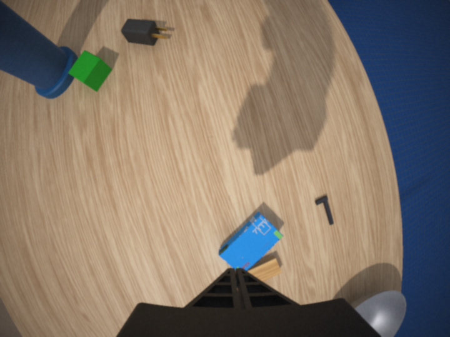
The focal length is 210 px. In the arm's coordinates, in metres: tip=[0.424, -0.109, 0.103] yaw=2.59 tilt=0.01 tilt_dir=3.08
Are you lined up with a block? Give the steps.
Block: pixel (265, 268)
Spot straight below the gripper: (228, 230)
Offset right in the picture ~ 0.047 m
Offset up in the picture ~ -0.048 m
Picture right, in the arm's axes = (cos(yaw), sin(yaw)) = (cos(2.59), sin(2.59)) = (-0.852, 0.524)
Picture up, in the arm's axes = (-sin(yaw), cos(yaw)) = (-0.524, -0.852)
Move = offset right * picture right + offset up * picture up = 0.047 * (-0.852, 0.524) + (-0.048) * (-0.524, -0.852) = (-0.015, 0.066) m
New position = tip + move = (0.424, -0.109) + (-0.015, 0.066) = (0.409, -0.043) m
Length of the move = sqrt((-0.015)**2 + 0.066**2) = 0.068 m
Lined up (within 0.02 m)? 0.068 >= 0.02, so no
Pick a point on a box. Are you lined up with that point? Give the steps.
Box: pixel (250, 243)
Spot straight below the gripper: (228, 230)
Offset right in the picture ~ 0.025 m
Offset up in the picture ~ -0.010 m
Picture right, in the arm's axes = (cos(yaw), sin(yaw)) = (cos(2.59), sin(2.59)) = (-0.852, 0.524)
Picture up, in the arm's axes = (-sin(yaw), cos(yaw)) = (-0.524, -0.852)
Move = offset right * picture right + offset up * picture up = 0.025 * (-0.852, 0.524) + (-0.010) * (-0.524, -0.852) = (-0.016, 0.022) m
New position = tip + move = (0.424, -0.109) + (-0.016, 0.022) = (0.408, -0.087) m
Length of the move = sqrt((-0.016)**2 + 0.022**2) = 0.027 m
Lined up (within 0.02 m)? 0.027 >= 0.02, so no
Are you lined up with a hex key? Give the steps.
Hex key: pixel (326, 207)
Spot straight below the gripper: (228, 230)
Offset right in the picture ~ 0.126 m
Offset up in the picture ~ 0.027 m
Picture right, in the arm's axes = (cos(yaw), sin(yaw)) = (cos(2.59), sin(2.59)) = (-0.852, 0.524)
Picture up, in the arm's axes = (-sin(yaw), cos(yaw)) = (-0.524, -0.852)
Move = offset right * picture right + offset up * picture up = 0.126 * (-0.852, 0.524) + 0.027 * (-0.524, -0.852) = (-0.121, 0.043) m
New position = tip + move = (0.424, -0.109) + (-0.121, 0.043) = (0.303, -0.066) m
Length of the move = sqrt((-0.121)**2 + 0.043**2) = 0.128 m
Lined up (within 0.02 m)? 0.128 >= 0.02, so no
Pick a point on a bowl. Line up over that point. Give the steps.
Bowl: pixel (382, 311)
Spot straight below the gripper: (228, 230)
Offset right in the picture ~ 0.277 m
Offset up in the picture ~ -0.169 m
Picture right, in the arm's axes = (cos(yaw), sin(yaw)) = (cos(2.59), sin(2.59)) = (-0.852, 0.524)
Picture up, in the arm's axes = (-sin(yaw), cos(yaw)) = (-0.524, -0.852)
Move = offset right * picture right + offset up * picture up = 0.277 * (-0.852, 0.524) + (-0.169) * (-0.524, -0.852) = (-0.147, 0.289) m
New position = tip + move = (0.424, -0.109) + (-0.147, 0.289) = (0.277, 0.180) m
Length of the move = sqrt((-0.147)**2 + 0.289**2) = 0.324 m
Already lined up (within 0.02 m)? 0.324 >= 0.02, so no
